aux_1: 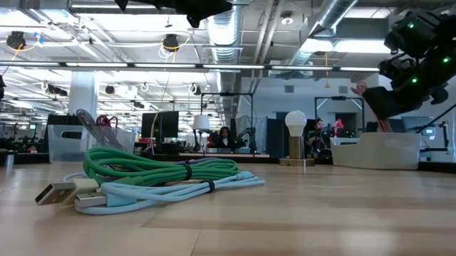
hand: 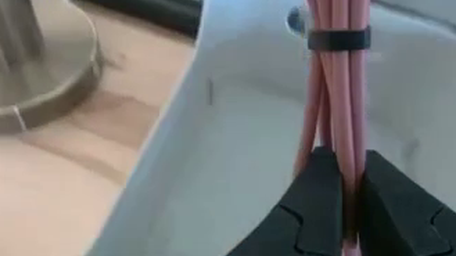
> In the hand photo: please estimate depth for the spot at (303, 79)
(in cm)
26.5
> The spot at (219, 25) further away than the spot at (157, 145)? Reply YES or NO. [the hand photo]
YES
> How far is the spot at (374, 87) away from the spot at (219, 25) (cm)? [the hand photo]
9.7
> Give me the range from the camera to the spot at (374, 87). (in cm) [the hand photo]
25.3
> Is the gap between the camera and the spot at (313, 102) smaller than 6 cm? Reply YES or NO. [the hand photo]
NO
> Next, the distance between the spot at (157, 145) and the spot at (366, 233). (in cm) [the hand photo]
13.0
